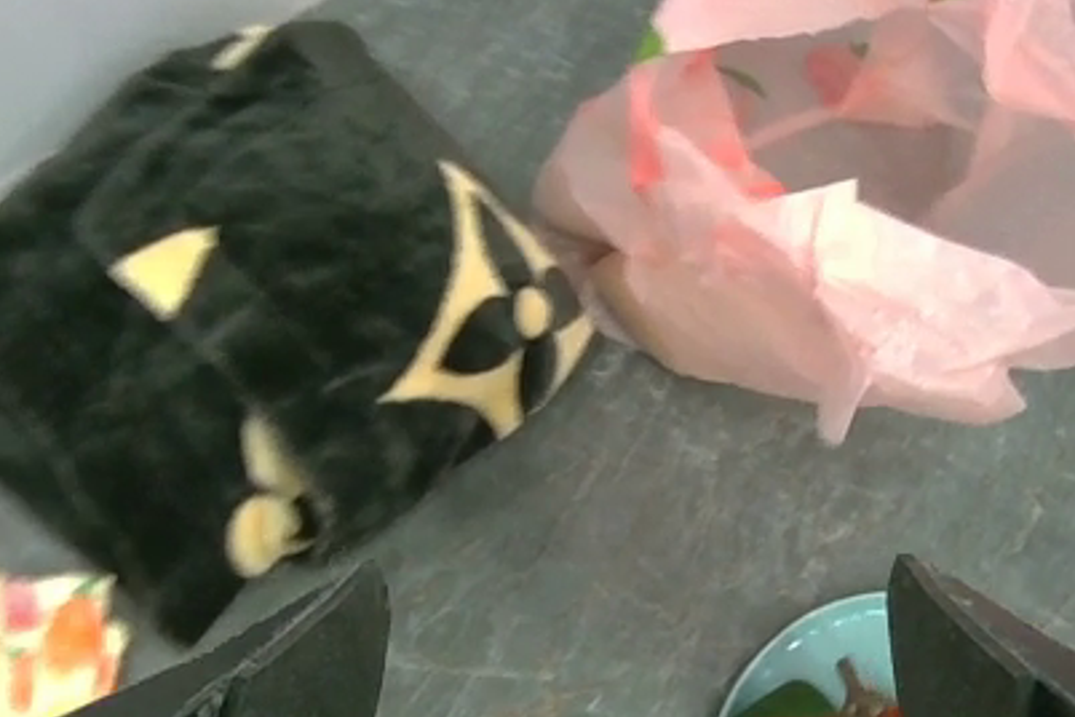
Q1. To set a cup down as far from the pink plastic bag located at x=947, y=127 as possible, which side of the image should it go on, left or right?
A. left
B. right
A1. A

Q2. Hooking the black patterned cloth located at x=252, y=309 and towing it leftward across the picture would take it which way, away from the centre or toward the centre?
A. toward the centre
B. away from the centre
A2. B

Q3. Pushed sideways the short way to the frame's border, which border does the pink plastic bag located at x=947, y=127 hit, left or right?
A. left
B. right
A3. B

